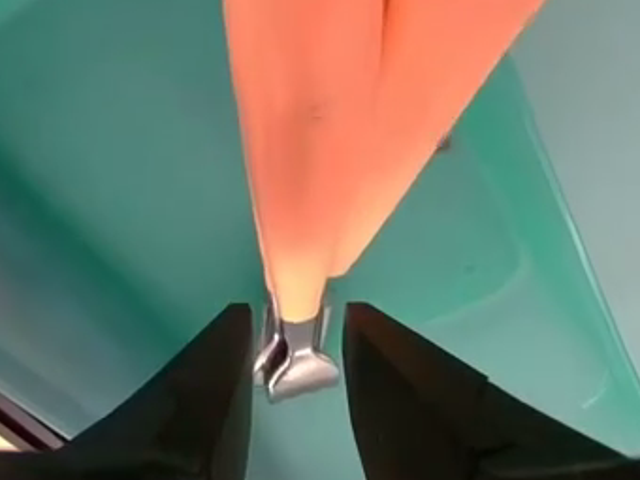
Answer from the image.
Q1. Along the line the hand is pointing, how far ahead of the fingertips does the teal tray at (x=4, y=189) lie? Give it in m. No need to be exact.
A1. About 0.07 metres.

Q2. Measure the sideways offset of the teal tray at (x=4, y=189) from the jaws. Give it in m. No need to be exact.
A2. 0.08 metres to the left.

